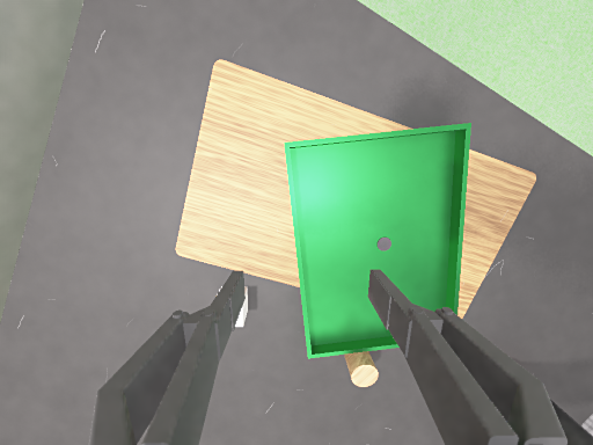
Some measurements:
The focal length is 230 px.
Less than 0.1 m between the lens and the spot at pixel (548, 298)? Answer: No.
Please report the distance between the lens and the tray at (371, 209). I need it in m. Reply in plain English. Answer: From the lens, the tray at (371, 209) is about 0.29 m away.
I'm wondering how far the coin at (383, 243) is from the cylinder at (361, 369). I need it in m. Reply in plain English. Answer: The coin at (383, 243) lies at a distance from the cylinder at (361, 369) of about 0.17 m.
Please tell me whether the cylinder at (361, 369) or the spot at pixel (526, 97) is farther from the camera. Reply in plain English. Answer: Between the spot at pixel (526, 97) and the cylinder at (361, 369), the one that lies farther from the camera is the spot at pixel (526, 97).
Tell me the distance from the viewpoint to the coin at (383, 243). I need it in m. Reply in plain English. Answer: From the lens, the coin at (383, 243) is about 0.30 m away.
